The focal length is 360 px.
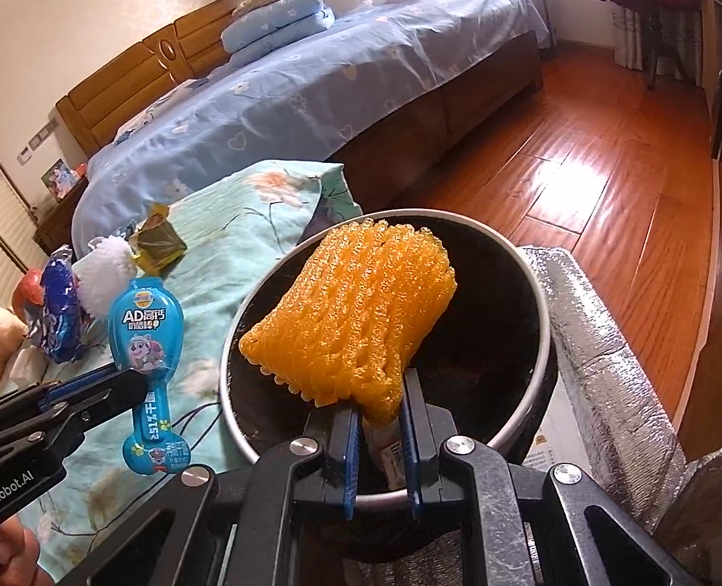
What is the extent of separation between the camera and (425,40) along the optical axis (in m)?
0.782

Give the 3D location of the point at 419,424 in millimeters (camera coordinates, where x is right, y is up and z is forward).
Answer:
(15, -34, 88)

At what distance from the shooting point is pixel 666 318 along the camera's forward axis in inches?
20.59

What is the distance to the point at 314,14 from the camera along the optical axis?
52.24 inches

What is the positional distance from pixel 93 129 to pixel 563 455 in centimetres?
278.7

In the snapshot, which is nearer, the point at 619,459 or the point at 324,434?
the point at 324,434

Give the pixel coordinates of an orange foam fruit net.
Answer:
(357, 318)

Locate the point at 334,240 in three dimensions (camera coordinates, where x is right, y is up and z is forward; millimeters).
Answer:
(-10, 20, 137)

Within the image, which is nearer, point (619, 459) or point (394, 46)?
point (619, 459)

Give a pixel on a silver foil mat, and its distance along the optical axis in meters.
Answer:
[599, 352], 0.351 meters

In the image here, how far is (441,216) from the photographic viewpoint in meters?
0.242

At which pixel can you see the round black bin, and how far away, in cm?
(533, 295), 17.8 cm

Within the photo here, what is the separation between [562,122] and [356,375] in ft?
4.641

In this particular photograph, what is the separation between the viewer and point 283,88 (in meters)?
0.632

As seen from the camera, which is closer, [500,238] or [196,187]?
[500,238]

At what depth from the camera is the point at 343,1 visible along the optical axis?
1.697 metres

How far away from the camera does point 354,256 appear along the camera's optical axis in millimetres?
125

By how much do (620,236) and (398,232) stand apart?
0.840 metres

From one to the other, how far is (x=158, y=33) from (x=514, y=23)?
2335mm

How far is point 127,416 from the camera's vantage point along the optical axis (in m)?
0.198
